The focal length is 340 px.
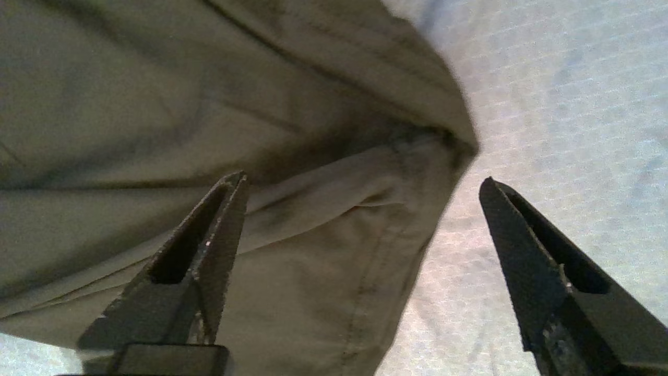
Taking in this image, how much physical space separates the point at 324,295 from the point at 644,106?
0.180 m

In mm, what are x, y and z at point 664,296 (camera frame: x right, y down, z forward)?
(183, 59, 184)

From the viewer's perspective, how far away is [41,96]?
0.149 metres

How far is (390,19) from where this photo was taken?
0.141m

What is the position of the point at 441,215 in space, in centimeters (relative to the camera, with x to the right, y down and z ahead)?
(5.4, 1.3, 17.0)

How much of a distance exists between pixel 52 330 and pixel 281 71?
0.592 ft

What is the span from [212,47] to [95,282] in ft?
0.413

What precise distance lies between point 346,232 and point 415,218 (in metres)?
0.035

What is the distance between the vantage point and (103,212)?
160 mm

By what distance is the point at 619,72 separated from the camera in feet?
0.486

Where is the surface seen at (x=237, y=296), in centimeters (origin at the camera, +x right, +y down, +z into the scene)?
(-5.2, 5.7, 17.8)

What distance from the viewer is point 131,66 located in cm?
14.5

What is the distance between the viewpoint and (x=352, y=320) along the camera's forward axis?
0.621 feet

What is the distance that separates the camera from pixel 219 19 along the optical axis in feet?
0.457

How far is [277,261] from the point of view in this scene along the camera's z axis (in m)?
0.173

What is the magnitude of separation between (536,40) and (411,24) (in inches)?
2.21

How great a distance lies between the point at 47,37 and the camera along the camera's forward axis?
141 millimetres

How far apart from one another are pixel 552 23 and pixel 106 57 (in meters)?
0.193
